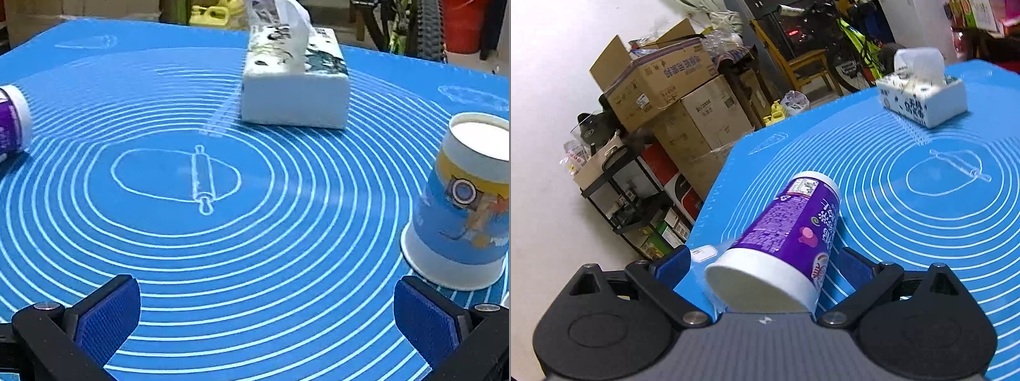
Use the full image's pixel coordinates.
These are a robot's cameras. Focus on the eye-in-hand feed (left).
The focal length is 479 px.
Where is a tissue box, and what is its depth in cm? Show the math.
Position in the image: (295, 82)
Edge pixels: (245, 54), (344, 60)
Apparent size = √((344 − 245)² + (60 − 54)²) = 99 px
Real size ≈ 8.4 cm
Distance = focal length × real size ÷ apparent size = 479 × 8.4 ÷ 99 = 40.6 cm
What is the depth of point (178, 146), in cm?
36.4
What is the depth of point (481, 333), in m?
0.082
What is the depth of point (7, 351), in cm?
8.2
